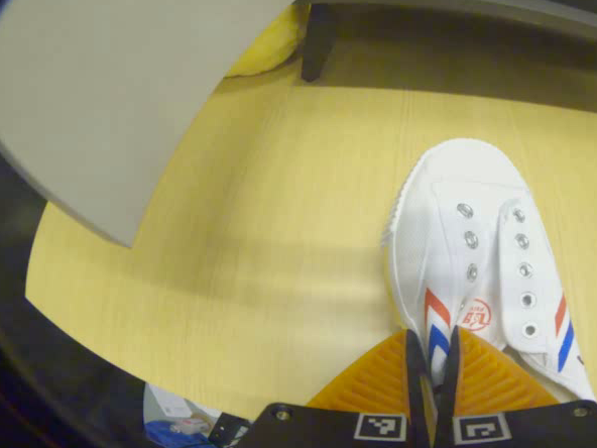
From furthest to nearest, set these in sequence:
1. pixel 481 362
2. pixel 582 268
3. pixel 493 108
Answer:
pixel 493 108 > pixel 582 268 > pixel 481 362

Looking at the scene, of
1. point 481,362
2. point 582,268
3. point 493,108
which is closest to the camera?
point 481,362

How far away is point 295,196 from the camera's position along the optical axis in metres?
0.23

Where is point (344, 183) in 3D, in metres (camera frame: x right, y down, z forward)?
(0.033, -0.033, 0.230)

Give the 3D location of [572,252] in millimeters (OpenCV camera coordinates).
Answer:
(180, 31, 160)

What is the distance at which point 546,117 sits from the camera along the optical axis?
21.0cm

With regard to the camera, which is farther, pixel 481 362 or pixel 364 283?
pixel 364 283

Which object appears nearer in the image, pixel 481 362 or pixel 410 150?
pixel 481 362

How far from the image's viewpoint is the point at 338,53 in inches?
11.84

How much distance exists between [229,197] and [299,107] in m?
0.11

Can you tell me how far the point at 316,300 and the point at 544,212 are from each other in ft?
0.57

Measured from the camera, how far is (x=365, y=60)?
0.948 feet

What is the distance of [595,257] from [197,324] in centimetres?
28.6

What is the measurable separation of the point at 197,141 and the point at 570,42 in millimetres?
483

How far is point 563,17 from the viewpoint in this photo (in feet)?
0.44

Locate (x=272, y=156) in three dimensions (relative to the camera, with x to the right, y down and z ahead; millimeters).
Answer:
(-23, -59, 257)

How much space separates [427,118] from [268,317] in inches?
8.40

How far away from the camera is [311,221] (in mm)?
224

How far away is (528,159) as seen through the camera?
0.20 meters

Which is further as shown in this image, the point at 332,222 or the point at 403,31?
the point at 403,31

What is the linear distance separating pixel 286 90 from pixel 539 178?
0.25m

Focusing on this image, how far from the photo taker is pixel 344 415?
0.08 meters

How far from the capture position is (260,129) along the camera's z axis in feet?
0.90
